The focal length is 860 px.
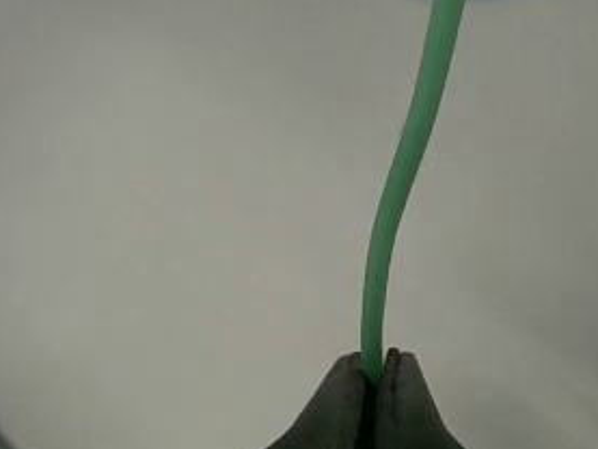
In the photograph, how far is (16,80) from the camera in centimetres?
36.7

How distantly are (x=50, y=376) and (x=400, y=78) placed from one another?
19.0 cm

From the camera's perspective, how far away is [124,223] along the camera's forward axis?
31.7 cm

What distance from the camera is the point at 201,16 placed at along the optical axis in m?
0.294

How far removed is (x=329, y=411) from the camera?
11.2cm

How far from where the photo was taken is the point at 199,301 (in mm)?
289

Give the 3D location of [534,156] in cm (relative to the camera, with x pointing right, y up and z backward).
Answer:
(5.9, 1.7, -21.0)

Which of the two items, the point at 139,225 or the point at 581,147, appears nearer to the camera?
the point at 581,147

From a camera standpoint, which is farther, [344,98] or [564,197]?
[344,98]

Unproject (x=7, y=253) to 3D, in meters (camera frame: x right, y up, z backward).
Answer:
(-0.118, -0.012, -0.367)

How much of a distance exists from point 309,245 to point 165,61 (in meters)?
0.092

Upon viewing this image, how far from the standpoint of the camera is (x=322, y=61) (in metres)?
0.258

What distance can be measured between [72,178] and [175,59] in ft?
0.229

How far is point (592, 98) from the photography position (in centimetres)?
20.1

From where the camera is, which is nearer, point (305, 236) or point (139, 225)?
point (305, 236)

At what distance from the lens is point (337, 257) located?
0.251m

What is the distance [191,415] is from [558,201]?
14.7 cm
